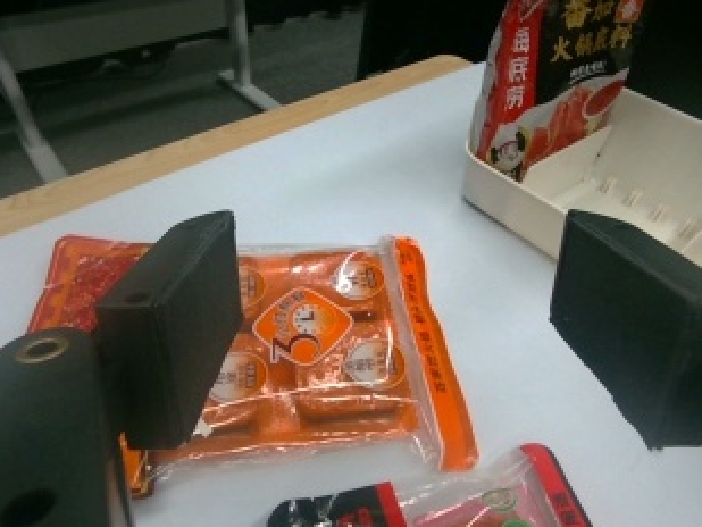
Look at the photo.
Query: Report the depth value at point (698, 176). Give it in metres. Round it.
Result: about 0.39 m
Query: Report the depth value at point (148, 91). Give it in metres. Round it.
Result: about 1.91 m
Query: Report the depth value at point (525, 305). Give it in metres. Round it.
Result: about 0.35 m
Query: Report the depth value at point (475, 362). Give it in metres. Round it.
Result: about 0.32 m
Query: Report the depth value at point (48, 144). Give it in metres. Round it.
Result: about 1.62 m
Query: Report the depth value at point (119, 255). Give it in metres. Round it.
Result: about 0.35 m
